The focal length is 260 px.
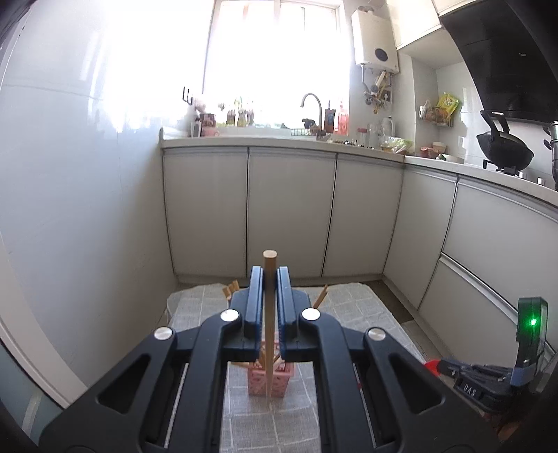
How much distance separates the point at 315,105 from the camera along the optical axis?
3.849 feet

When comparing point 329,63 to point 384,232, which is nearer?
point 384,232

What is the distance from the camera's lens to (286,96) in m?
1.36

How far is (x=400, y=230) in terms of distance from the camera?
38.53 inches

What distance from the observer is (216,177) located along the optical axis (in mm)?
884

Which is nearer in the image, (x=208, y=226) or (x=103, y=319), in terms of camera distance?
(x=103, y=319)

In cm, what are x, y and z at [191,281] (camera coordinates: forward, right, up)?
(102.3, -39.4, -31.8)

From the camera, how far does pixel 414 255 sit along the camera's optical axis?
2.783 feet

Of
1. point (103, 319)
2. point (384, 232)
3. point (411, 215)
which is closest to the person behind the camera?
point (103, 319)

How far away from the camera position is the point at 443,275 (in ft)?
2.11

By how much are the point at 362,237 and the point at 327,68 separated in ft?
4.24

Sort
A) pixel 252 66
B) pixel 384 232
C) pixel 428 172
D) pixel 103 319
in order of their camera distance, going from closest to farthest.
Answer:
pixel 103 319, pixel 428 172, pixel 384 232, pixel 252 66

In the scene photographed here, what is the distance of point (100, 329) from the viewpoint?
0.40 m

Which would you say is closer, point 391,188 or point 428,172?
point 428,172

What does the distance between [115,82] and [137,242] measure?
1.807ft

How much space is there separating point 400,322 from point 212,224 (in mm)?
1017

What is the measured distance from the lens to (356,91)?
1278mm

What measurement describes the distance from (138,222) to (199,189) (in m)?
0.30

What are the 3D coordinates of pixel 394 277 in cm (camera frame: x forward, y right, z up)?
(99.8, 68.1, -32.0)

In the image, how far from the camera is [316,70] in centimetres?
132.7

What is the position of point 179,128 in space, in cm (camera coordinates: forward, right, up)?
(100.5, -47.7, 47.9)

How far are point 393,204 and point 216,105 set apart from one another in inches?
49.61

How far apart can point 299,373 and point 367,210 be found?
2.759 feet
